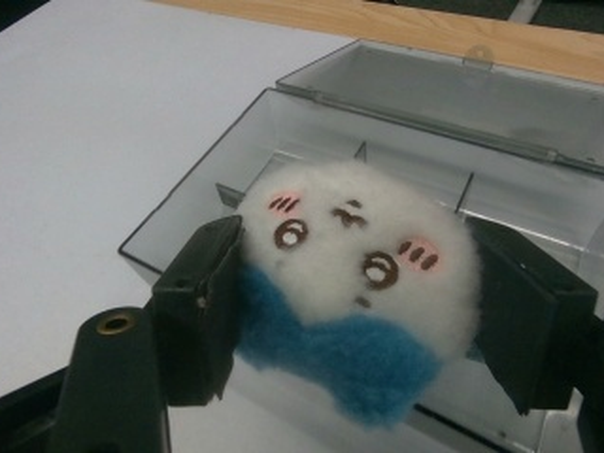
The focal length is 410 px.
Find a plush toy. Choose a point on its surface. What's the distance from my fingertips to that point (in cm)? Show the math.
Where the fingertips would meet: at (343, 250), depth ≈ 11.2 cm
Plush toy: at (359, 274), depth ≈ 7.2 cm
Ahead = object depth − fingertip depth = 7.2 − 11.2 = -4.0 cm
Right of the fingertips ≈ 0.0 cm
Down from the fingertips ≈ 0.2 cm
Total distance = √(ahead² + right² + down²) = √((-4.0)² + 0.0² + 0.2²) = 4.0 cm
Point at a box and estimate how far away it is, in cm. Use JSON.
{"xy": [529, 168], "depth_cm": 18.9}
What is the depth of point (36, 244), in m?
0.242
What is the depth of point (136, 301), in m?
0.211
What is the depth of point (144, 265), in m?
0.169
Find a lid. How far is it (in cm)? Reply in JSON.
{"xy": [548, 117], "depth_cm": 25.5}
